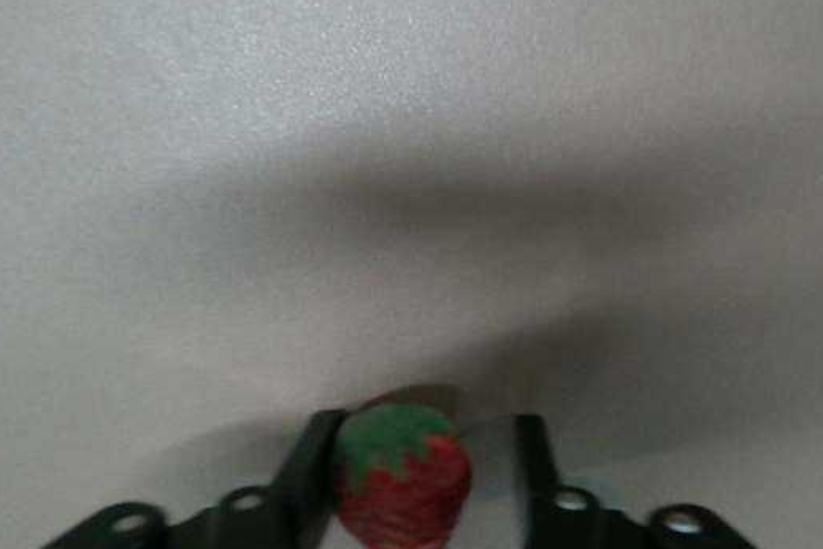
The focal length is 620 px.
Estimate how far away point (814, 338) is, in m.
0.15
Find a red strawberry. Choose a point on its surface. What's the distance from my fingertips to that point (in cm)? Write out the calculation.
Where the fingertips would meet: pixel (426, 448), depth ≈ 16.4 cm
Red strawberry: pixel (403, 503), depth ≈ 12.5 cm
Forward = object depth - fingertip depth = 12.5 - 16.4 = -3.9 cm
Right of the fingertips ≈ -0.2 cm
Down from the fingertips ≈ -0.4 cm
Distance = √(forward² + right² + down²) = √((-3.9)² + (-0.2)² + (-0.4)²) = 3.9 cm
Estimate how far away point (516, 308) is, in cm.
14.8
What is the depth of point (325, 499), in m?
0.15
